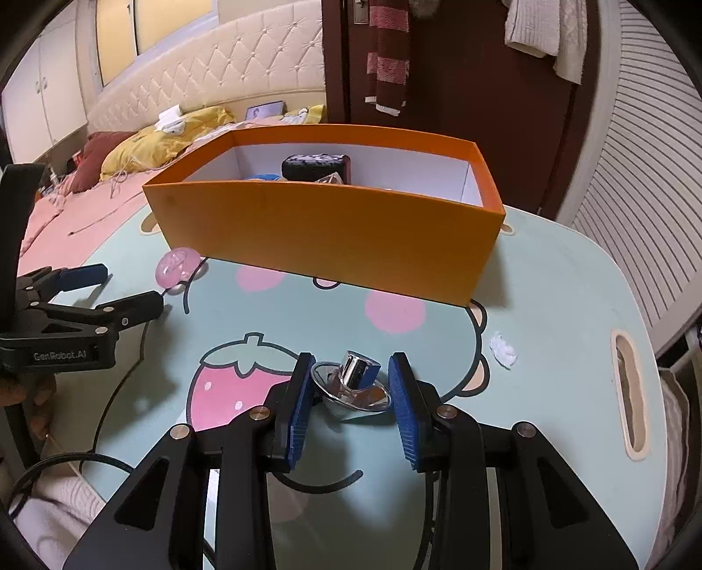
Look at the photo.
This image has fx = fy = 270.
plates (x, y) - Not in frame.
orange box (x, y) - 334,237
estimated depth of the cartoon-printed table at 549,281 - 0.17 meters.
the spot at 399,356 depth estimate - 0.11 meters.
